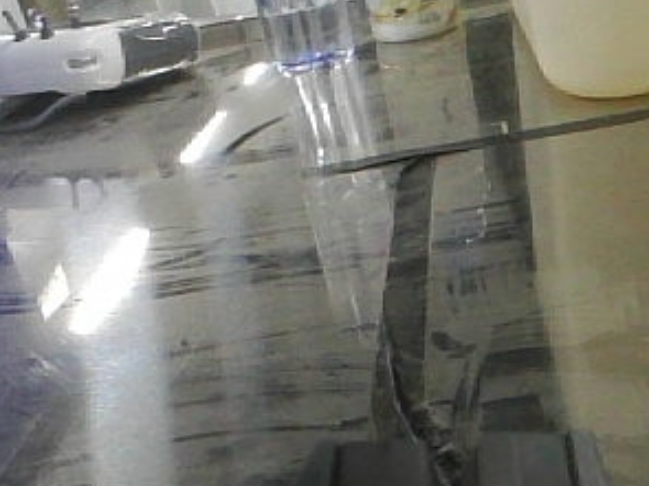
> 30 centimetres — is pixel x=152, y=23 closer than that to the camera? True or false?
False.
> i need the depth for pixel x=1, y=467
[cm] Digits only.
33.8
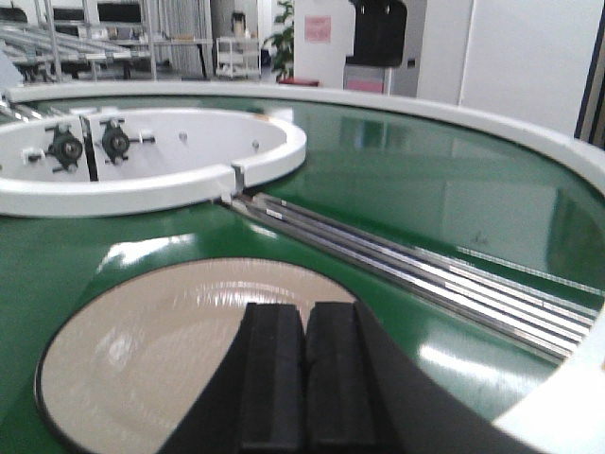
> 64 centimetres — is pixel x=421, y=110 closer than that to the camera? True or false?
False.
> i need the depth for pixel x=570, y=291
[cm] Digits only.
46.6
